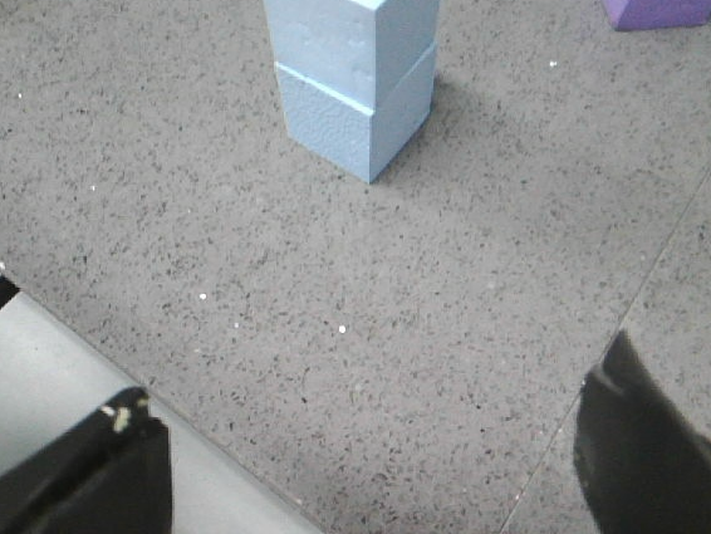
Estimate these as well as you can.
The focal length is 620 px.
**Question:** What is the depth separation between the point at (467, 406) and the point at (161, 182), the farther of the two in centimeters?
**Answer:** 5.7

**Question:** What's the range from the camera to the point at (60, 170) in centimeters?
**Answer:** 35.1

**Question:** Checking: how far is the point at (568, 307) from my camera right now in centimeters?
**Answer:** 31.2

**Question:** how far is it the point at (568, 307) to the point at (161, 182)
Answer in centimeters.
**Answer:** 22.8

